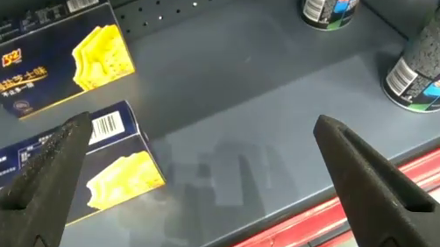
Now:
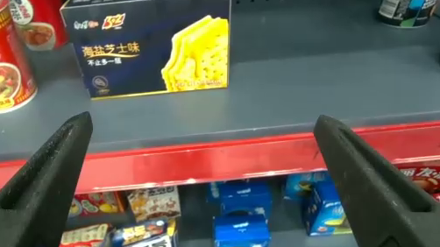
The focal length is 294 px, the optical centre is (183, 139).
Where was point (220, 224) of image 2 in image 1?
hidden
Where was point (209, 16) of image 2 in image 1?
[121, 158]
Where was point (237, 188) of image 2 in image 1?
hidden
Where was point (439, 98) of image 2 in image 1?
[375, 145]
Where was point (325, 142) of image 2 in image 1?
on the gripper
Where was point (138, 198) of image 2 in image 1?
hidden
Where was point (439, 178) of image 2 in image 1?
hidden
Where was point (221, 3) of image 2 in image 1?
[131, 146]
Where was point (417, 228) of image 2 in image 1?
on the gripper
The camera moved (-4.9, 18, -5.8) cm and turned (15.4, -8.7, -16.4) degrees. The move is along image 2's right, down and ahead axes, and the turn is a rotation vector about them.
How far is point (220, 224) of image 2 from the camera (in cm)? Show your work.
In image 1: hidden, so can't triangulate
Estimated depth ~ 52.2 cm
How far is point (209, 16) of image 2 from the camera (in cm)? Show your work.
In image 1: (121, 158)
Lens distortion: small
With the camera's turn undone = (121, 158) rotated by (-15.4, 8.7, 16.4) degrees = (150, 226)
Shift in y = 226 - 16 = 210 px
Pixels from centre = 226 - 139 = 87 px
Depth = (focal length * move down - pixels from centre * move ahead) / shift = (294 * 18 - 87 * (-5.8)) / 210 = (5292 - (-504.6)) / 210 = 5796.6 / 210 = 27.6 cm
